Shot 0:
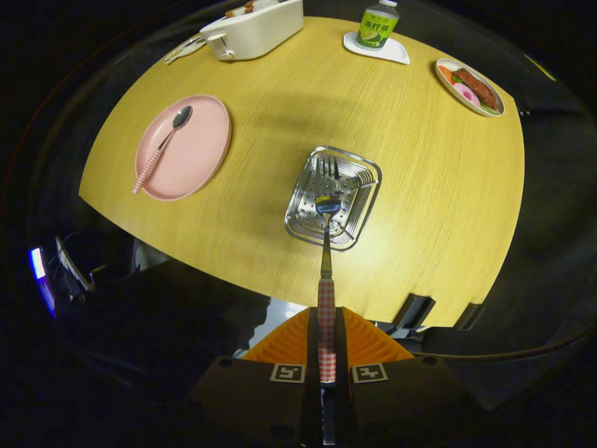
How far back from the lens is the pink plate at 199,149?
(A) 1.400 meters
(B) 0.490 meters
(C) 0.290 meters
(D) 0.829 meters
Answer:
C
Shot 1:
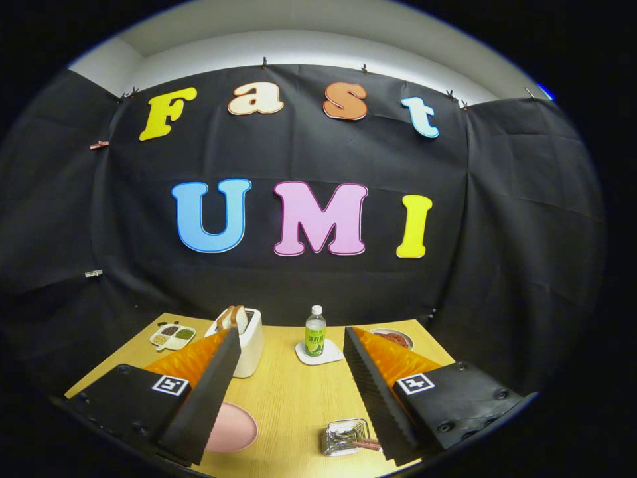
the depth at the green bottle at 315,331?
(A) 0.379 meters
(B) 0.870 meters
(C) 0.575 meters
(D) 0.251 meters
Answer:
C
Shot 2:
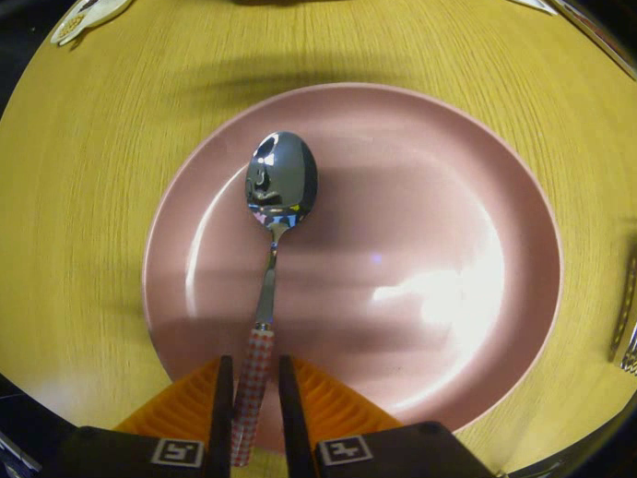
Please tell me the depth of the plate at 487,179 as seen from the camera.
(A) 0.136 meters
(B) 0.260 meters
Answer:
A
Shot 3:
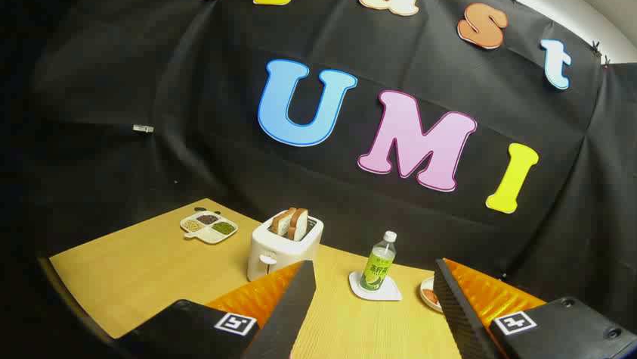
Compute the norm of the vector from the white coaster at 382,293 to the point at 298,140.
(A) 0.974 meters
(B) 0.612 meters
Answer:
B
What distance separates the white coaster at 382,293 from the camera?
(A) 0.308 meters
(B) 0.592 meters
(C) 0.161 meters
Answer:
B
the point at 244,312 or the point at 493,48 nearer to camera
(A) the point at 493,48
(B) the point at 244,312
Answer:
B
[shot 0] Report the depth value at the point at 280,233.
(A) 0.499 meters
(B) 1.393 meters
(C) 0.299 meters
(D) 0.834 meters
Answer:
C
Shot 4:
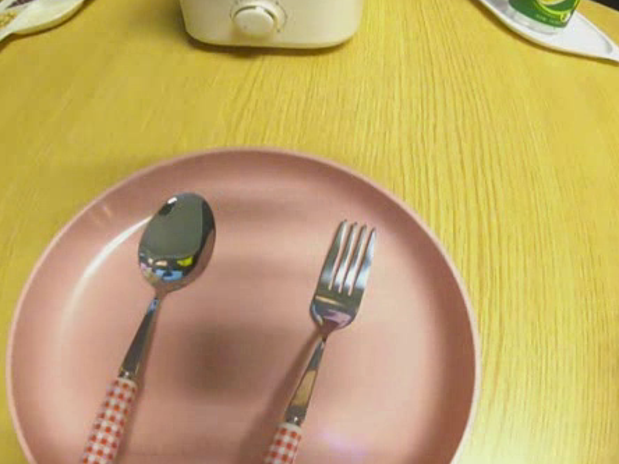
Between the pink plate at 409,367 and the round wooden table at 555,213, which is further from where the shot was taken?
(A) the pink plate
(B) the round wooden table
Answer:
B
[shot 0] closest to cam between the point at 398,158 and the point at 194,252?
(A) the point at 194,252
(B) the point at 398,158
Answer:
B
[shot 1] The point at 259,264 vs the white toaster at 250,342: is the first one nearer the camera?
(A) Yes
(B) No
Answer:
B
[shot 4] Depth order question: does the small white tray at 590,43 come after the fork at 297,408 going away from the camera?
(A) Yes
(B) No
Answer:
A
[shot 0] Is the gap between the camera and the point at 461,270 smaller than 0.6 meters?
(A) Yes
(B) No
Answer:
A
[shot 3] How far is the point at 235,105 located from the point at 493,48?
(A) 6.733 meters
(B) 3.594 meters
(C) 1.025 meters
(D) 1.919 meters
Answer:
C
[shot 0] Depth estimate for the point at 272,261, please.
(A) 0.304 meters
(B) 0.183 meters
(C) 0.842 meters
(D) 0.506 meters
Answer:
A
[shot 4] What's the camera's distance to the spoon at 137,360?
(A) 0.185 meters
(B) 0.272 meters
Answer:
A
